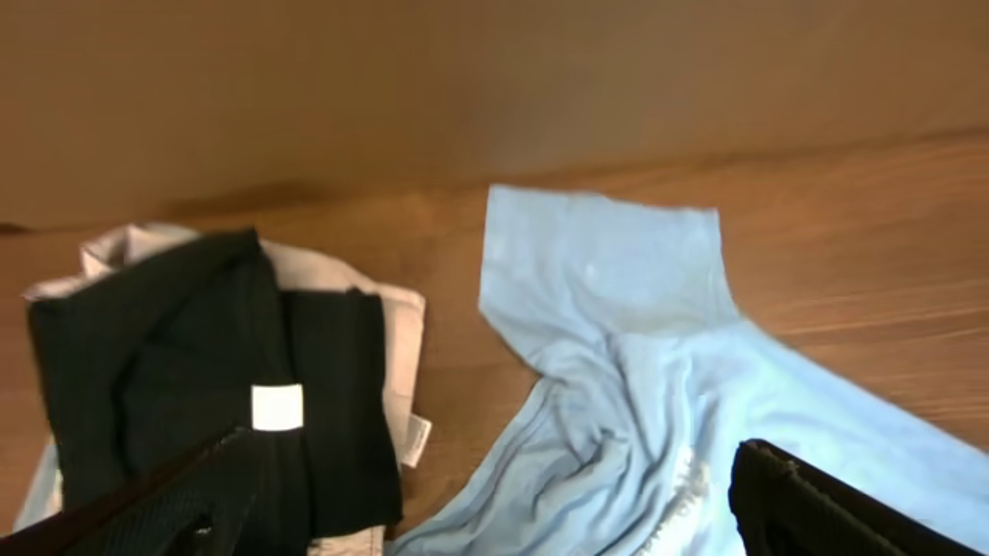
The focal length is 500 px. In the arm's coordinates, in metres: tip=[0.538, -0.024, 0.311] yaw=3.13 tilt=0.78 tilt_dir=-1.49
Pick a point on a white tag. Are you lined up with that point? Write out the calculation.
White tag: pixel (277, 408)
Spot straight below the gripper: (526, 448)
Error right in the picture ≈ -0.150 m
Error up in the picture ≈ 0.021 m
Picture right, in the arm's axes = (cos(yaw), sin(yaw)) = (cos(3.13), sin(3.13)) = (-1.000, 0.012)
Picture up, in the arm's axes = (-sin(yaw), cos(yaw)) = (-0.012, -1.000)
Move = error right × picture right + error up × picture up = -0.150 × (-1.000, 0.012) + 0.021 × (-0.012, -1.000) = (0.150, -0.023) m
Goal = tip + move = (0.538, -0.024) + (0.150, -0.023) = (0.688, -0.047) m
Distance to move = √(0.150² + (-0.023)²) = 0.152 m
Lined up (within 0.02 m)? 0.152 ≥ 0.02, so no
